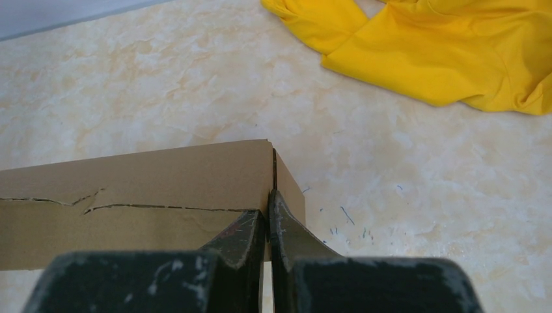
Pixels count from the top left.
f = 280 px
Q: Depth to the spot at pixel column 324, row 42, please. (in cm)
A: approximately 36.2 centimeters
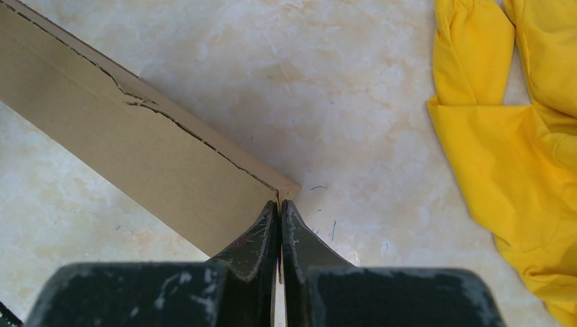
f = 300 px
Q: Depth to the spot at pixel column 207, row 15, please. (in cm)
A: approximately 39.1 centimeters
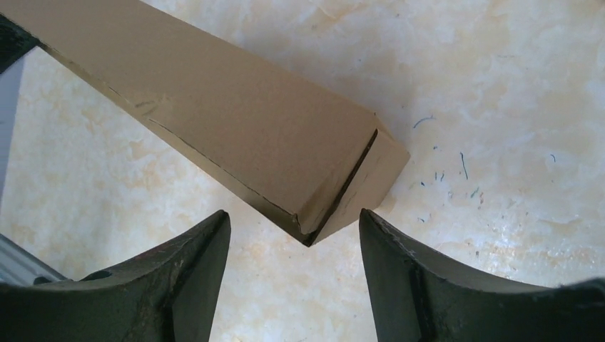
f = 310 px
Q: Depth to the spot at pixel column 514, row 263, please. (in cm)
A: approximately 26.0 centimeters
